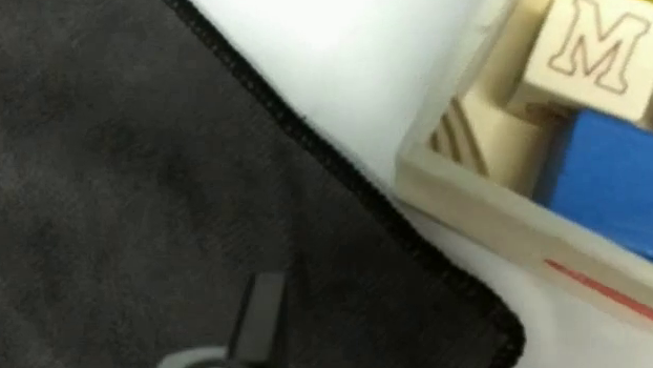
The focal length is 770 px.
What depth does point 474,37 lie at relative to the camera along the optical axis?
0.169 m

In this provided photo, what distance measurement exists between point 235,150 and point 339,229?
0.038 metres

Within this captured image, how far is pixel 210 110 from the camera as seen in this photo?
0.740 feet

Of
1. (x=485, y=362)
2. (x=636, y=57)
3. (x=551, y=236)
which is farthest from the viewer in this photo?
(x=485, y=362)

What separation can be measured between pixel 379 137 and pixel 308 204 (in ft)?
0.093

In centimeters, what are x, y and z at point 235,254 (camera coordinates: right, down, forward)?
(-2.6, 2.0, 21.8)

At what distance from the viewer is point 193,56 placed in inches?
9.00

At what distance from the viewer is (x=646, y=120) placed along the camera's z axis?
0.202 metres

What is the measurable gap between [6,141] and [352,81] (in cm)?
10.2

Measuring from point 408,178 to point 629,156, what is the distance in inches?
2.00

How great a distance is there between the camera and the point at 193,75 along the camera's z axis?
0.228 metres

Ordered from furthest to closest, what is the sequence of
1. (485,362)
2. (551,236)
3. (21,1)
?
1. (21,1)
2. (485,362)
3. (551,236)

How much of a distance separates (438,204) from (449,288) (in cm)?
3.3

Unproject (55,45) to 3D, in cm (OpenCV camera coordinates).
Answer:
(-8.0, -4.1, 23.2)

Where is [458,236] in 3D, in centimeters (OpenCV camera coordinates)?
(3.7, 1.5, 21.5)

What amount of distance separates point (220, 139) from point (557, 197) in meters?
0.098

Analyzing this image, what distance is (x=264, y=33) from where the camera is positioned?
0.230 m

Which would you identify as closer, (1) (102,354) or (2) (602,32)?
(2) (602,32)

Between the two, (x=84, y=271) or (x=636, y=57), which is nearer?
(x=636, y=57)

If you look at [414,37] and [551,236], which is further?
[414,37]

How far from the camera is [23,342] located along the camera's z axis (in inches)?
8.55

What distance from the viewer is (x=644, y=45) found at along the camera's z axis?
7.22 inches

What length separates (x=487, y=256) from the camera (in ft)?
0.706
